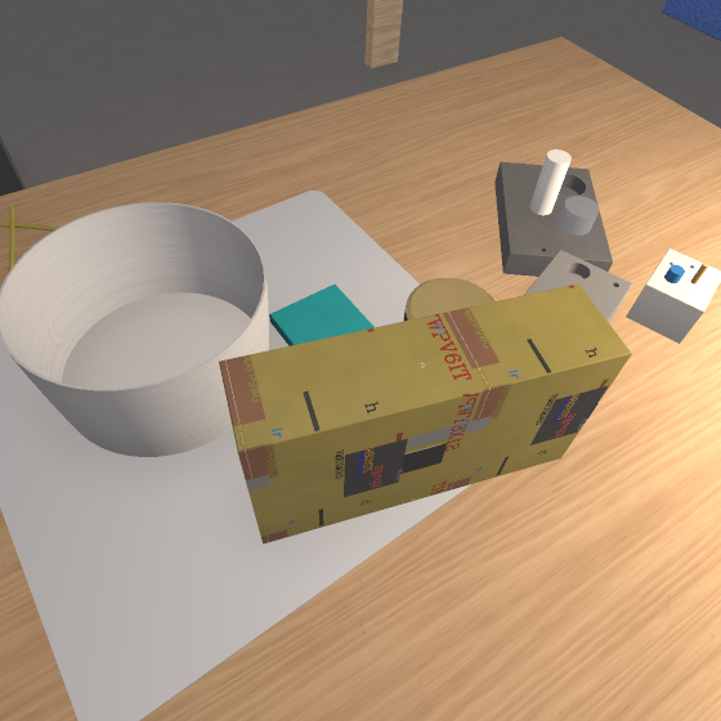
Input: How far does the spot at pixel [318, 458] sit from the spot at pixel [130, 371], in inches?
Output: 9.5 inches.
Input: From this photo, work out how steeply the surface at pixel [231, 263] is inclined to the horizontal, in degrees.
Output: 86°.
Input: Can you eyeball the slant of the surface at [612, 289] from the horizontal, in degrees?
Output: 3°.
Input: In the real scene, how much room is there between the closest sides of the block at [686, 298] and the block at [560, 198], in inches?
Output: 1.5 inches.
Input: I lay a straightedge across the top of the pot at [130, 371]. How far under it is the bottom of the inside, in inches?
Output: 3.9 inches.
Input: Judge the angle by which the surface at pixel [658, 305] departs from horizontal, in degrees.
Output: 90°.
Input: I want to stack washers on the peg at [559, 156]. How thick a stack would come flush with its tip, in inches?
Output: 2.5 inches.
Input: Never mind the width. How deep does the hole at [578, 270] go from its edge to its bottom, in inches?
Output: 0.5 inches.
